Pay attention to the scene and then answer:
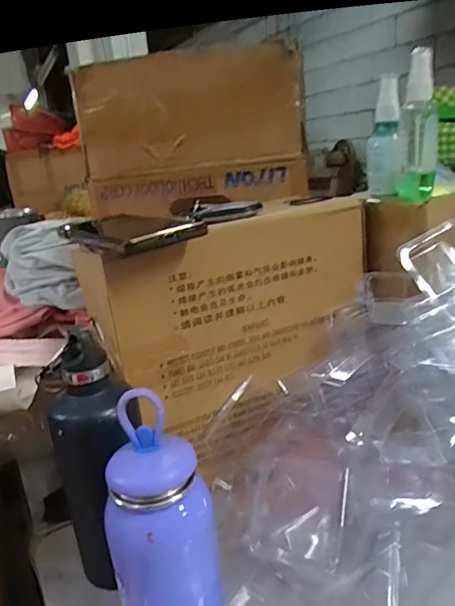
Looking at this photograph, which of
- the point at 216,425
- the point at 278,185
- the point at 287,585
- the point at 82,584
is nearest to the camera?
the point at 287,585

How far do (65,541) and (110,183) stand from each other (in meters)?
0.477

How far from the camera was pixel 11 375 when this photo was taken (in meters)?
0.389

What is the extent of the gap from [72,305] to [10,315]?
85 mm

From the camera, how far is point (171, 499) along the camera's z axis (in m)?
0.314

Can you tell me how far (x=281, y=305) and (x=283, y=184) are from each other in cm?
27.0

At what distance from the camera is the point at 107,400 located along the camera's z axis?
1.232 ft

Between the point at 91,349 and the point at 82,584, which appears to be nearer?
the point at 91,349

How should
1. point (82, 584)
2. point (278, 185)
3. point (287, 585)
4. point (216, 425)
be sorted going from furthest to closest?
1. point (278, 185)
2. point (216, 425)
3. point (82, 584)
4. point (287, 585)

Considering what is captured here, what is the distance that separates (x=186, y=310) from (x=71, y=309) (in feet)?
0.528

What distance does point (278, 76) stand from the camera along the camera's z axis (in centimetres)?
69.1

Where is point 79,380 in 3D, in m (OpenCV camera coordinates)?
(-0.114, 0.060, 0.380)

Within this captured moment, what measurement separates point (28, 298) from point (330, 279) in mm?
340

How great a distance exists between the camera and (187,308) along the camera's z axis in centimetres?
45.9

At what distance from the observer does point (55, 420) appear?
372 mm

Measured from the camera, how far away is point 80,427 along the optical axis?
0.375 m

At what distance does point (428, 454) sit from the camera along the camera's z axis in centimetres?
39.3

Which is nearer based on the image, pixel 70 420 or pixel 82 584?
pixel 70 420

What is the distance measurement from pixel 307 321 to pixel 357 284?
0.070 metres

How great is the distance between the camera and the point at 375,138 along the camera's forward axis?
52.6cm

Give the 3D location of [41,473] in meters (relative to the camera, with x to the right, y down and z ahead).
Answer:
(-0.220, 0.201, 0.581)

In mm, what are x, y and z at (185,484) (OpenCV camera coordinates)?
(-27, 118, 320)
